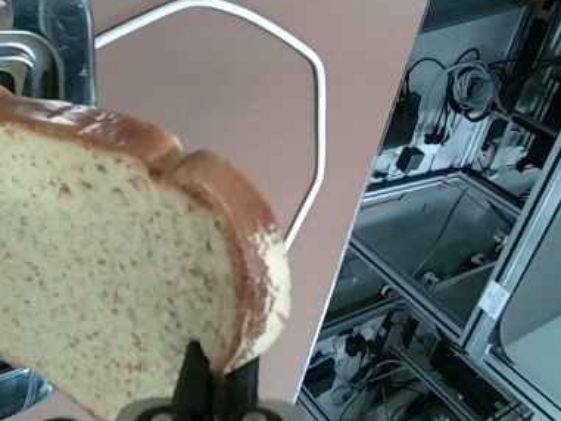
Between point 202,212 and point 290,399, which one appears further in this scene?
point 290,399

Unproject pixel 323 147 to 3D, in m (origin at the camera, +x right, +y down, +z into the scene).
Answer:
(0.045, -0.067, 0.600)

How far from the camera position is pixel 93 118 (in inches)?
6.11

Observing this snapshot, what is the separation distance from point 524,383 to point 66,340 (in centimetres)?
136.1

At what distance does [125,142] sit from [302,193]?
485 millimetres

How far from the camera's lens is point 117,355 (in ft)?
0.599

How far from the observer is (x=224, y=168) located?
143 millimetres

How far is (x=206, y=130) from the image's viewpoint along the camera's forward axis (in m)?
0.500

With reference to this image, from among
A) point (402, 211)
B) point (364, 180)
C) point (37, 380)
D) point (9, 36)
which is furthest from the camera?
point (402, 211)

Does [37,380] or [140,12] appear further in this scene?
[140,12]

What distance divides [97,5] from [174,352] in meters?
0.302

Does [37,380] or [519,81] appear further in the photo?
[519,81]

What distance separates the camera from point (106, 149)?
0.145 metres

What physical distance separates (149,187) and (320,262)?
23.07 inches

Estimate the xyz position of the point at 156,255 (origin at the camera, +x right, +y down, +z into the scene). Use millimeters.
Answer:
(-33, 12, 151)

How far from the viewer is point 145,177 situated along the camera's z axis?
14.1 cm

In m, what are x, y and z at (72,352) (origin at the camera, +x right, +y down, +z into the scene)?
(-0.072, 0.049, 0.198)

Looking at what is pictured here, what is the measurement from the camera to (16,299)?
20.2 cm

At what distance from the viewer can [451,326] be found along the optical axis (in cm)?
146.3

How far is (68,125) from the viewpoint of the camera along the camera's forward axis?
15.3 centimetres

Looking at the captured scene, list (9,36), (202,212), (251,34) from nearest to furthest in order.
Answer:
(202,212), (9,36), (251,34)

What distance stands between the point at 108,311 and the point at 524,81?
7.220ft

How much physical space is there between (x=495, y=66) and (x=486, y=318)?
0.998 metres
